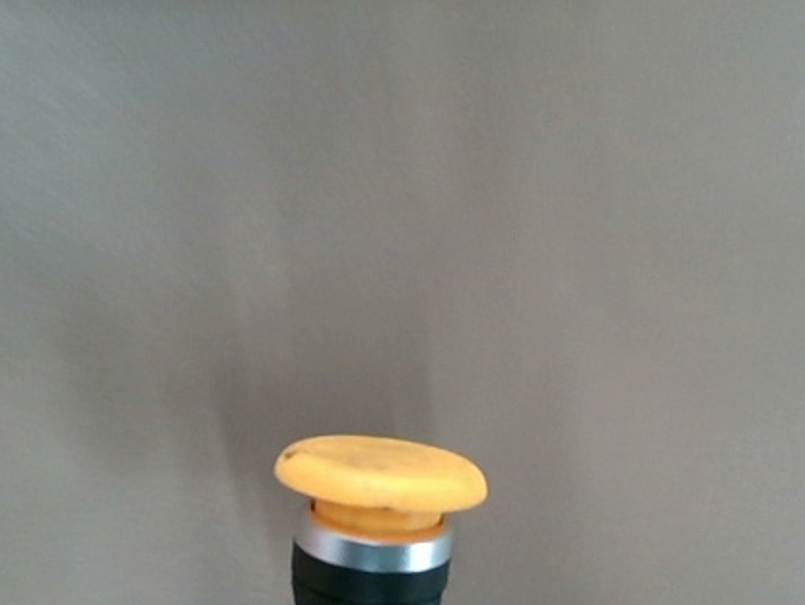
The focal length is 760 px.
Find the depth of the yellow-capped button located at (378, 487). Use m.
0.126
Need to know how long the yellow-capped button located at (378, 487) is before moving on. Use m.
0.036
